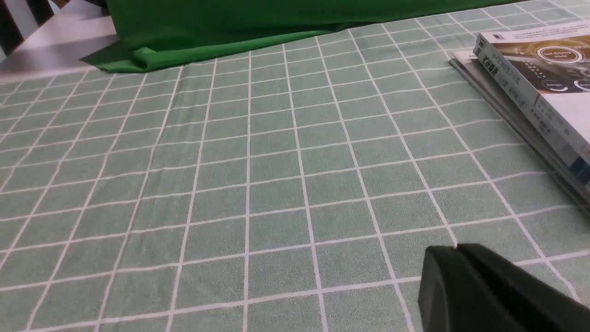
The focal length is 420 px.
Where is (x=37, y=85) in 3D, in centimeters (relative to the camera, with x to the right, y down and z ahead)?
(-38.1, -12.6, 61.5)

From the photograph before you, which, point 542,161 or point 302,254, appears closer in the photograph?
point 302,254

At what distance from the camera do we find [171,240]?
13.22 inches

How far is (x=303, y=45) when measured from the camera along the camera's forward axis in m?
0.60

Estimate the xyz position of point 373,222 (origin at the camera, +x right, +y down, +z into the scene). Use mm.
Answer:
(59, 40, 322)

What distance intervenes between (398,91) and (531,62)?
130mm

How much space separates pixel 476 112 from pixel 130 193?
1.124 feet

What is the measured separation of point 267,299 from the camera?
0.28 meters

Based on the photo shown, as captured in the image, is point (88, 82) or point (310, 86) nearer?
point (310, 86)

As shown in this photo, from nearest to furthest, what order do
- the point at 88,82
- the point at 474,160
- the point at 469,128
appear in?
the point at 474,160 < the point at 469,128 < the point at 88,82

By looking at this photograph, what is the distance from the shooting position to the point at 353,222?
32.6 centimetres

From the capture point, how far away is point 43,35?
2.621 ft

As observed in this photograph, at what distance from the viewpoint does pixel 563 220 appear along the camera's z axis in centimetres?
29.8

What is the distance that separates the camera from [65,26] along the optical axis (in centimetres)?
82.5

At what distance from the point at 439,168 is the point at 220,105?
0.27m

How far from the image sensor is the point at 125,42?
596 mm

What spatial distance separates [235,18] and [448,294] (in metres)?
0.57

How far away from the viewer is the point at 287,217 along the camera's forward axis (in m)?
0.34

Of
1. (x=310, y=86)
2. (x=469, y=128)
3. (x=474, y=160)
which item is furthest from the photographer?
(x=310, y=86)

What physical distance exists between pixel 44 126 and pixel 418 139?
1.444 ft

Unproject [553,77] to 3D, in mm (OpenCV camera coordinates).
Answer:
(230, -84, 375)

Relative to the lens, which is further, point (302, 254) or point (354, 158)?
point (354, 158)

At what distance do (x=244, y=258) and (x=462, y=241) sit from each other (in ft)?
0.52
